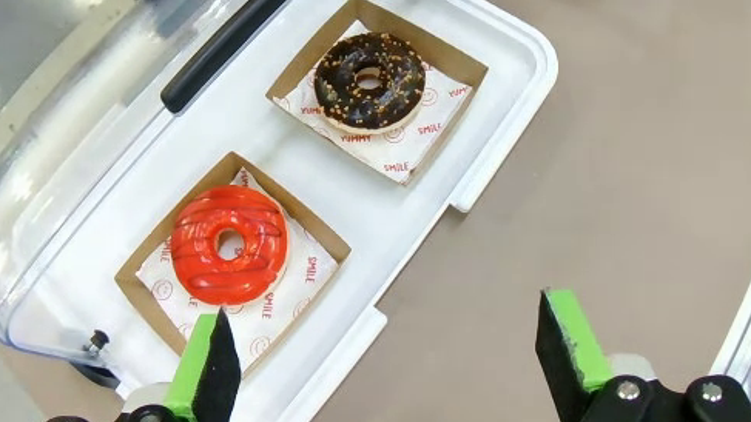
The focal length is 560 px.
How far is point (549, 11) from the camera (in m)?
0.523
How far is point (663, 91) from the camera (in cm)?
48.4
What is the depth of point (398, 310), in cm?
41.7
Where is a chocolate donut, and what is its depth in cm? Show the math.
Location: (370, 74)
Edges: (316, 96), (422, 69)
Apparent size = √((422 - 316)² + (96 - 69)²) = 109 px
True size ≈ 9.0 cm
Depth = focal length · true size / apparent size = 560 · 9.0 / 109 = 46.2 cm
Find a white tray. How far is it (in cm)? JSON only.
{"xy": [384, 219], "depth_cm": 43.8}
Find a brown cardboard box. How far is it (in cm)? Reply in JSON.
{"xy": [221, 174], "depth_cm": 43.6}
